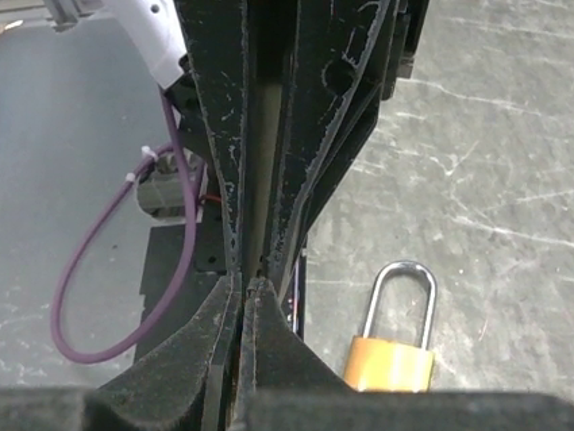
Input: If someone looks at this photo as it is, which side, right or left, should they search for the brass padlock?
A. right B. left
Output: A.
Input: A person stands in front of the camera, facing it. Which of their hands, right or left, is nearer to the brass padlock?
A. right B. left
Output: B.
